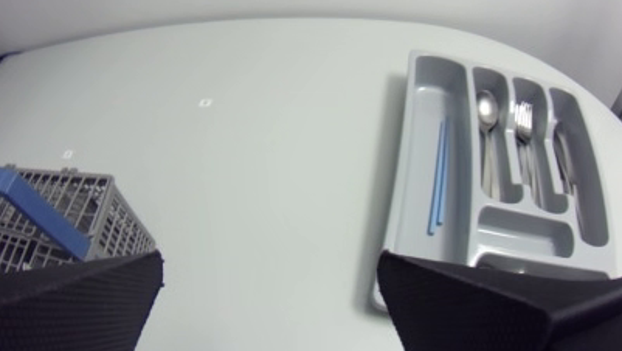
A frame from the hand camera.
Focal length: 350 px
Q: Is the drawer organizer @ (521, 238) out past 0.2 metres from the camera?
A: Yes
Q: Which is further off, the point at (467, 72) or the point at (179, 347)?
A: The point at (467, 72)
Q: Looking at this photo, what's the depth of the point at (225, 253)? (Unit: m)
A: 0.355 metres
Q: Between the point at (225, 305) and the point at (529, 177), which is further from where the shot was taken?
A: The point at (529, 177)
